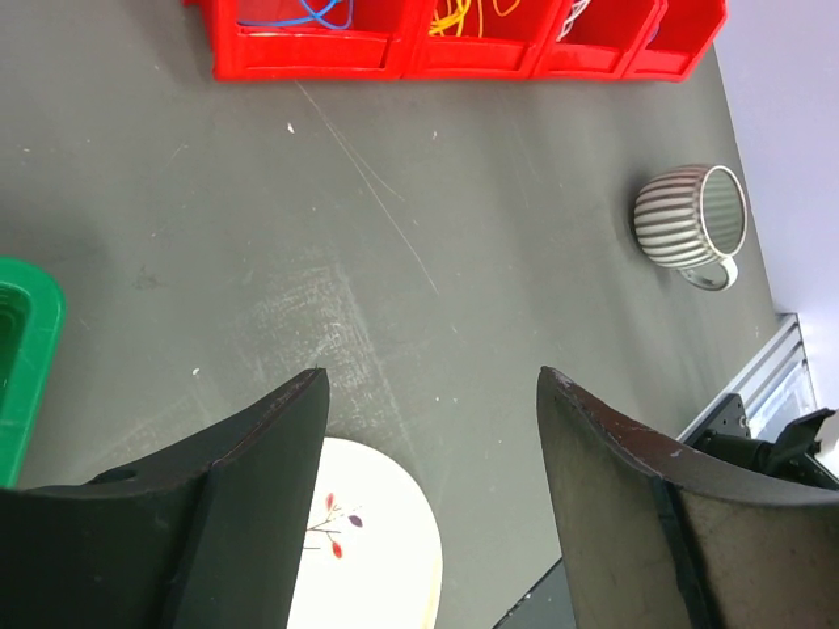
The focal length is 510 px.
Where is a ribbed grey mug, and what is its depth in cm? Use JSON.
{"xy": [691, 215], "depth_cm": 46.0}
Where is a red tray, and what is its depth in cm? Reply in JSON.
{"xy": [691, 22], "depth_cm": 50.6}
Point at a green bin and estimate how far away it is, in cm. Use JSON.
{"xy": [30, 294], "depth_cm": 19.8}
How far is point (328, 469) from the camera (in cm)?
32.1
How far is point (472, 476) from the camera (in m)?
0.396
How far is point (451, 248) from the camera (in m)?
0.392
